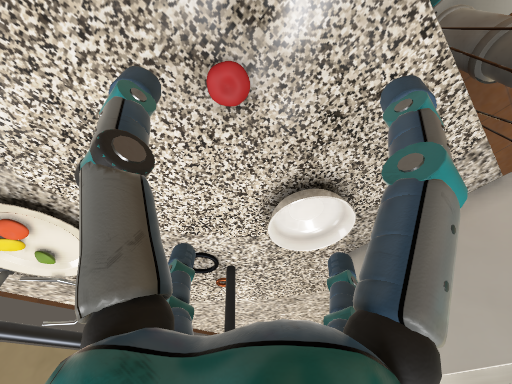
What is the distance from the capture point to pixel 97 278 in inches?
1.69

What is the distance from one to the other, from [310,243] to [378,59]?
1.109ft

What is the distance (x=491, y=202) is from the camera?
43.0 cm

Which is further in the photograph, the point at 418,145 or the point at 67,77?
the point at 67,77

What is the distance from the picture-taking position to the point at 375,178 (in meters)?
0.42

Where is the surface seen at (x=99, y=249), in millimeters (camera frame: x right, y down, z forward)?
(-31, 11, 46)

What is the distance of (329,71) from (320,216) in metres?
0.27

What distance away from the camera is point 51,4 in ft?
0.77

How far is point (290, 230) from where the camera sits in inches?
19.22

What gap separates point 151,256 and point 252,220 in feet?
1.44

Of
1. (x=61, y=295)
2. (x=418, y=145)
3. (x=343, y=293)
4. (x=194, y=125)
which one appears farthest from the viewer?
(x=61, y=295)

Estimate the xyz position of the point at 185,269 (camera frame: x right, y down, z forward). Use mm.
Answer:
(-42, 46, 138)

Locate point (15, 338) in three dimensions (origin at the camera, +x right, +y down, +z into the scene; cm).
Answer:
(-30.0, 18.3, 29.2)

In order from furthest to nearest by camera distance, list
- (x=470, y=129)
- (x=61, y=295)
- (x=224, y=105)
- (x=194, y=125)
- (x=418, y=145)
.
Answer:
(x=61, y=295) → (x=470, y=129) → (x=194, y=125) → (x=224, y=105) → (x=418, y=145)

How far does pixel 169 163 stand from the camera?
37.5cm

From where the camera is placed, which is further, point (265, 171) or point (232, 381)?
point (265, 171)

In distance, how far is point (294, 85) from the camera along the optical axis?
30.1cm

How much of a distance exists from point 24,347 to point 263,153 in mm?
5788

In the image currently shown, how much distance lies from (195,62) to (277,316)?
892mm

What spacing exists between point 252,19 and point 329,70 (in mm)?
109

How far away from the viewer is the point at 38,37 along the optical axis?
251mm

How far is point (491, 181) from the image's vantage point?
44.6 centimetres

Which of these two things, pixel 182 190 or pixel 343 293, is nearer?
pixel 343 293
